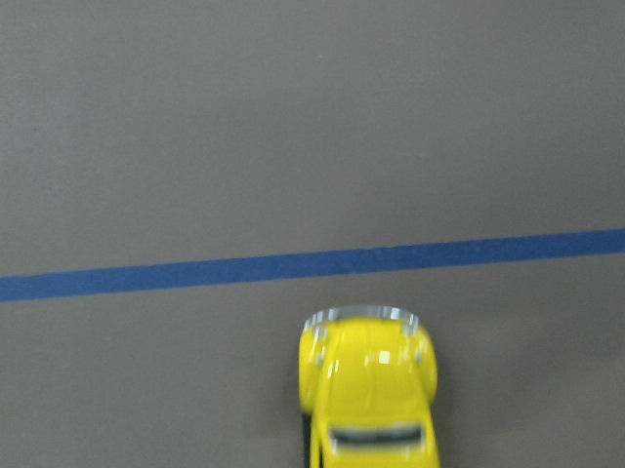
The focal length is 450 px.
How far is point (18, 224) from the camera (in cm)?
18.5
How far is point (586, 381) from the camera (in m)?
0.178
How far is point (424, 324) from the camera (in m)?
0.180
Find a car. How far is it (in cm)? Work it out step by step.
Position in the image: (367, 360)
Endpoints: (299, 386), (437, 386)
Apparent span = 437 - 299 = 138 px
Physical span ≈ 4.8 cm
Distance = focal length * physical span / apparent span = 450 * 4.8 / 138 = 15.7 cm
